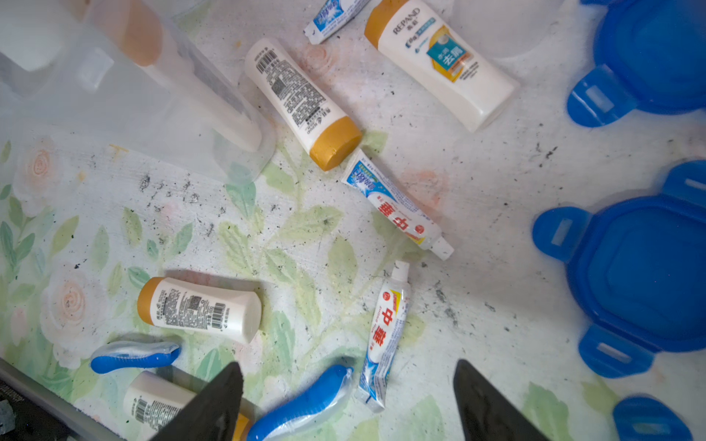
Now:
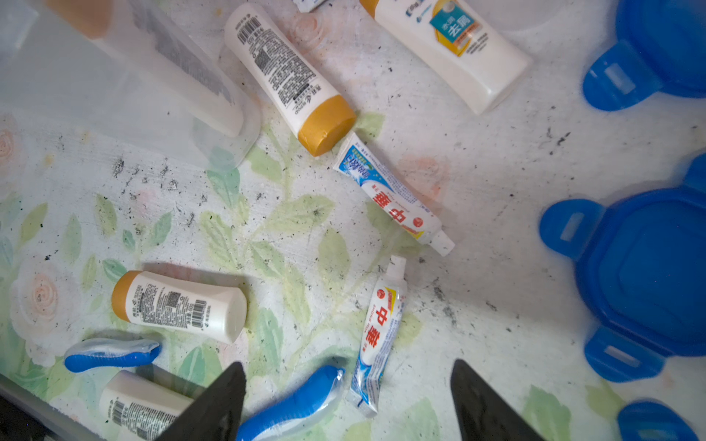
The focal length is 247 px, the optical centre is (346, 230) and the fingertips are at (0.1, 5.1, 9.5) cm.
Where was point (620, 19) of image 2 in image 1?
[597, 47]
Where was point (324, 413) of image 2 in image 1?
[334, 410]
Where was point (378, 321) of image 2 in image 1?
[384, 321]
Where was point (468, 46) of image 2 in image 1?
[461, 73]
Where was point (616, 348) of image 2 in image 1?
[608, 345]
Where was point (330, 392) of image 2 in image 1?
[339, 390]
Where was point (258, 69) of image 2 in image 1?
[274, 94]
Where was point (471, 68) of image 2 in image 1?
[465, 92]
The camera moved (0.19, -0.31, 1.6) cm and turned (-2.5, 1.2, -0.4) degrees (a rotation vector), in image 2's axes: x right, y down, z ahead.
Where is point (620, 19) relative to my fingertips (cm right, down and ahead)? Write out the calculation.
Match in image 1: (597, 47)
Lens distortion: small
With the camera's turn undone = (597, 47) rotated by (2.5, -1.2, 0.4) degrees = (596, 36)
Disparity in x = 596 - 620 = -24 px
Pixels from centre = 596 - 346 = 250 px
Depth = (focal length * move right - pixels from centre * move ahead) / disparity = (247 * 0.19 - 250 * 1.6) / (-24) = (46.93 - 400) / (-24) = -353.07 / (-24) = 14.7 cm
Right of the camera ~ 16.3 cm
Down from the camera ~ -11.7 cm
From the fingertips = (right, down, depth) - fingertips = (16.3, -11.7, 14.7) - (0.1, 5.1, 9.5) = (16.2, -16.8, 5.2) cm
Between the fingers? no
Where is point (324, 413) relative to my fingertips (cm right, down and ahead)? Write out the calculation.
Match in image 1: (334, 410)
Lens distortion: small
With the camera's turn undone = (334, 410) rotated by (2.5, -1.2, 0.4) degrees = (328, 394)
Disparity in y = 394 - 413 = -19 px
Pixels from centre = 394 - 230 = 164 px
Depth = (focal length * move down - pixels from centre * move ahead) / disparity = (247 * (-0.31) - 164 * 1.6) / (-19) = (-76.57 - 262.4) / (-19) = -338.97 / (-19) = 17.8 cm
Right of the camera ~ -1.6 cm
Down from the camera ~ 12.3 cm
From the fingertips = (right, down, depth) - fingertips = (-1.6, 12.3, 17.8) - (0.1, 5.1, 9.5) = (-1.7, 7.2, 8.3) cm
Between the fingers? no
